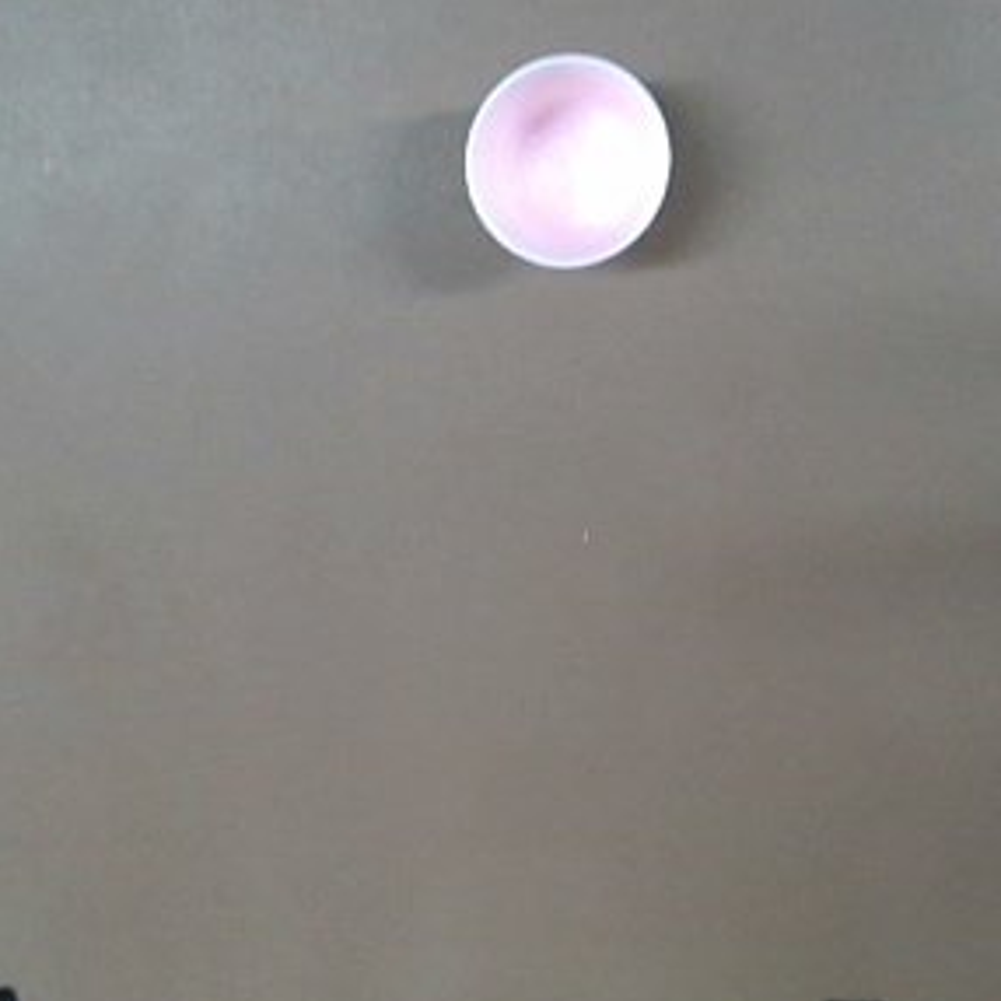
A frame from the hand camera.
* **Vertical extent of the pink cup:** 62 mm.
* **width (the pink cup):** 80 mm.
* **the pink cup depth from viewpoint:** 549 mm.
